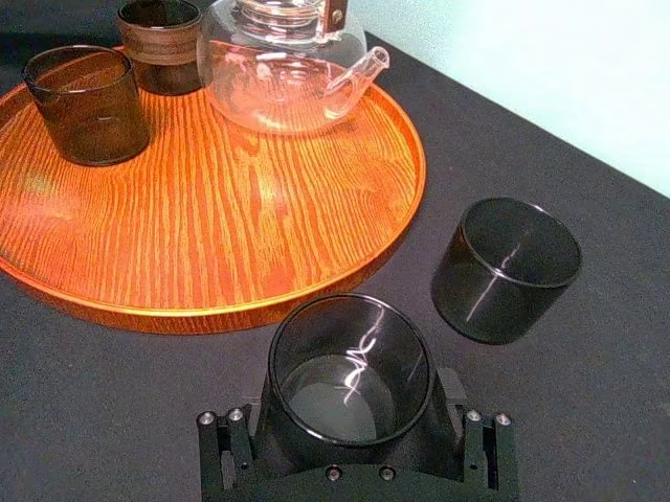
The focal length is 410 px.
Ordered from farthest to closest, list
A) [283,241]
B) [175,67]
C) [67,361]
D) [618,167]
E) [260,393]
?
[618,167] → [175,67] → [283,241] → [67,361] → [260,393]

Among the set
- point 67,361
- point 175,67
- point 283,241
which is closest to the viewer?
point 67,361

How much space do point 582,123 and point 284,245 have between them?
31.5 cm

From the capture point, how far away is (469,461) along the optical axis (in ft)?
0.465

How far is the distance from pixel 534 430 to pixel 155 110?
1.198 feet

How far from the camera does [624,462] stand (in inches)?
7.95

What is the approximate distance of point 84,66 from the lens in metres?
0.300

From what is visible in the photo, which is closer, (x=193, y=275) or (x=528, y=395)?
(x=528, y=395)

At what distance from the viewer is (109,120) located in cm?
27.8

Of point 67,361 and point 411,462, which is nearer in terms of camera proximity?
point 411,462

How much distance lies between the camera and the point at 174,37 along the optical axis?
332 millimetres

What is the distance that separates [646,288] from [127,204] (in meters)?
0.359

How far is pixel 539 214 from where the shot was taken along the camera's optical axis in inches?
9.25

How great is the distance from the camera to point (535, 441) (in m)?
0.204

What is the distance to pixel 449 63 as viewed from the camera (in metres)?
0.463

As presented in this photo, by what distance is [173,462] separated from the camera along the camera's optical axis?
0.181 m

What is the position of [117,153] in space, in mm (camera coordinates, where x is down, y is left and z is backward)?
(-76, 160, -297)

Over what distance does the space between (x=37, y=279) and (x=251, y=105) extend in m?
0.188

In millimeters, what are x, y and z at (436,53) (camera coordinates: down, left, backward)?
(-234, -113, -470)

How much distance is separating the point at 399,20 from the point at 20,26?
0.414 m

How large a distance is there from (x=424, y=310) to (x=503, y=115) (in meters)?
0.268

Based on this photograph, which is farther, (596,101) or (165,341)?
(596,101)

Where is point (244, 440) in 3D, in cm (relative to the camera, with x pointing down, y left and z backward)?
(6.5, 3.3, -14.6)
